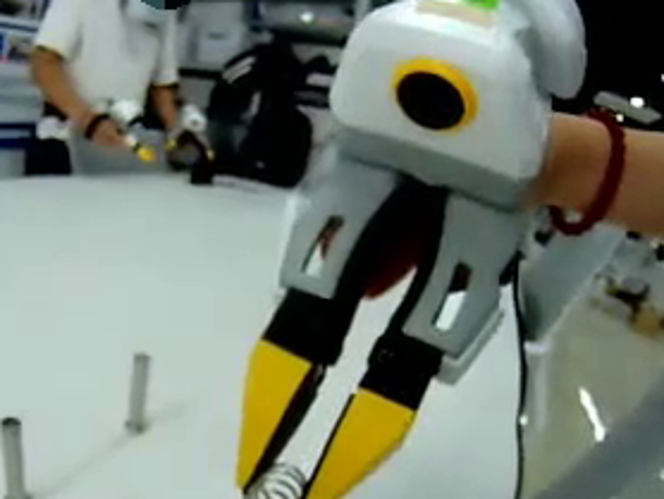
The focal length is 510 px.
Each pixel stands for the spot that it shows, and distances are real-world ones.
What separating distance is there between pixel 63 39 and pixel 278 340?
4.494ft

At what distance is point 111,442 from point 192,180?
127.7 centimetres

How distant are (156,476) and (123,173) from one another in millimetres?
1370

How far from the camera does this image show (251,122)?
245.6 cm

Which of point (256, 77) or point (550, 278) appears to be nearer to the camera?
point (550, 278)

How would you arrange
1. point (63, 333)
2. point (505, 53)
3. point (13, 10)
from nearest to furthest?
point (505, 53)
point (63, 333)
point (13, 10)

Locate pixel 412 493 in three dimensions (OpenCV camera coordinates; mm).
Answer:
(62, 167, 325)

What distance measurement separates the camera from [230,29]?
8.591 feet

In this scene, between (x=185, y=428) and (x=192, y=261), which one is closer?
(x=185, y=428)

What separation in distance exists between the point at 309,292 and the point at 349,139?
0.059m

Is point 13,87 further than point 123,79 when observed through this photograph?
Yes

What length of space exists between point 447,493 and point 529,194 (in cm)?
25.2

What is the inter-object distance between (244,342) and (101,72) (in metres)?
1.172

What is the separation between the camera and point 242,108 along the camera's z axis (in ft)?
7.970

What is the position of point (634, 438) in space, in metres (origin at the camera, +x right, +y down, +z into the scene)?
(0.205, 0.112, 0.274)

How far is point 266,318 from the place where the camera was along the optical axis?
22.64 inches

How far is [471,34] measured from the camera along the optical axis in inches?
5.45

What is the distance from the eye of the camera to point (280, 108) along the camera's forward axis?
245.9 cm

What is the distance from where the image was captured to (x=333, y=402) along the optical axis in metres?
0.424

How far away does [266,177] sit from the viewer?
2.541m

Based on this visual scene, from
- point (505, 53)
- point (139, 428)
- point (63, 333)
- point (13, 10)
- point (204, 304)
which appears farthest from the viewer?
point (13, 10)

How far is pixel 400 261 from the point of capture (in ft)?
0.657

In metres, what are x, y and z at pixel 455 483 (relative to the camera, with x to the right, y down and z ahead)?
(0.100, 0.171, 0.347)
